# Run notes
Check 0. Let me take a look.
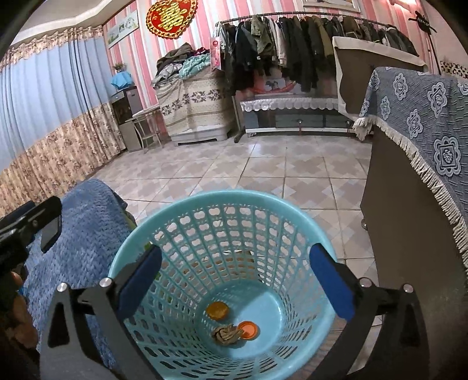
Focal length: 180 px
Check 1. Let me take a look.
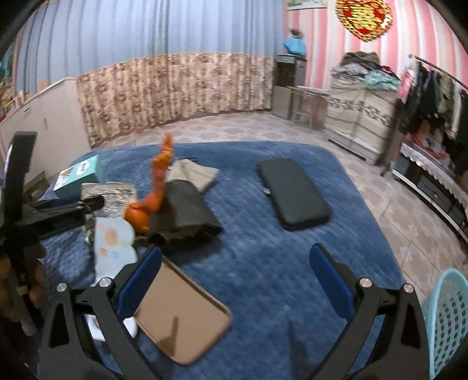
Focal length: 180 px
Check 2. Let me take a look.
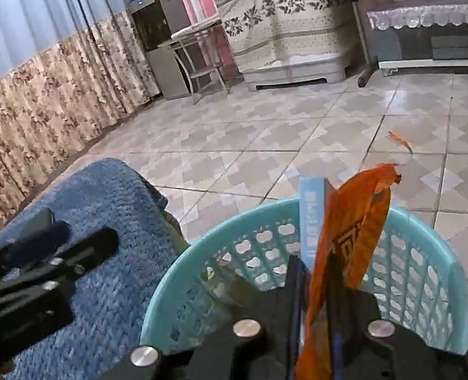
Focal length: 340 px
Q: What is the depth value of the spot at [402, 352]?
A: Depth: 6.2 cm.
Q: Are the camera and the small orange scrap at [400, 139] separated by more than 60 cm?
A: Yes.
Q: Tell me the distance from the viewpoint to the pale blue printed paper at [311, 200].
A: Roughly 12.3 cm from the viewpoint.
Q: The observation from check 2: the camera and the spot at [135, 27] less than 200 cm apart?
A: No.
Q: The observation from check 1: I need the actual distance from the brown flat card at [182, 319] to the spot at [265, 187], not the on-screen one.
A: Straight line: 22.4 cm.
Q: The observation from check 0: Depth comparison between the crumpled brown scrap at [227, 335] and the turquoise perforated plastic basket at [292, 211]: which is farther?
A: The crumpled brown scrap is the farther one.
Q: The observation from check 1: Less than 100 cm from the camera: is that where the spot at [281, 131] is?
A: No.
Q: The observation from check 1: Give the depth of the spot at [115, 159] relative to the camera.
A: That's 35.2 cm.
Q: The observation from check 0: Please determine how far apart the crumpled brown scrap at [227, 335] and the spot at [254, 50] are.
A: ~188.0 cm
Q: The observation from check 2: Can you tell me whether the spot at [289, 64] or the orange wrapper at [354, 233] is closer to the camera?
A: The orange wrapper at [354, 233].
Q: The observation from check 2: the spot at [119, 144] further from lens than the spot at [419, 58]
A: Yes.
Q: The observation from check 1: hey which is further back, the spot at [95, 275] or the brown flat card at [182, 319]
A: the spot at [95, 275]
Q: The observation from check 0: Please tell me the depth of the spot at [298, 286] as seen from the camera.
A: 21.9 cm or so.
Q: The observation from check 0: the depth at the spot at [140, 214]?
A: Maybe 111.5 cm.
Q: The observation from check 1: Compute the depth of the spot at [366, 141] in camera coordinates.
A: Around 143.7 cm.
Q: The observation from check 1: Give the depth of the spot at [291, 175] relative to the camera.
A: Around 29.3 cm.
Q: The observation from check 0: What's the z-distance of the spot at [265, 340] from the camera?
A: The spot at [265, 340] sits about 24.9 cm away.
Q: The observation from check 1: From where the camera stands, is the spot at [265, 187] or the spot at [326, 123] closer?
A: Going with the spot at [265, 187].
